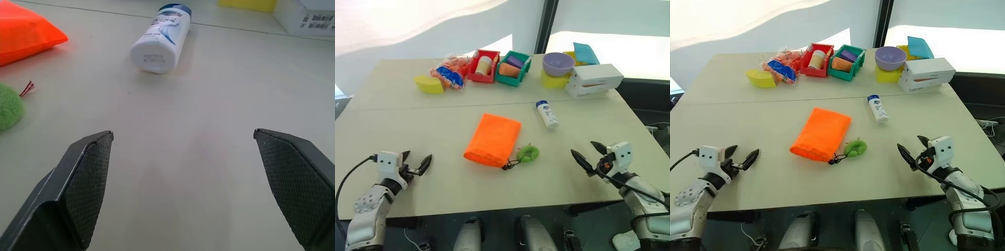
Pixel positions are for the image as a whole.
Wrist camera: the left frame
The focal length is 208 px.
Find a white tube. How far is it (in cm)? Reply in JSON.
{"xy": [160, 37], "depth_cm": 19.8}
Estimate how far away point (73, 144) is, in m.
0.076
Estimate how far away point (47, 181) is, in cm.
6.0
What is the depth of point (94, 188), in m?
0.074
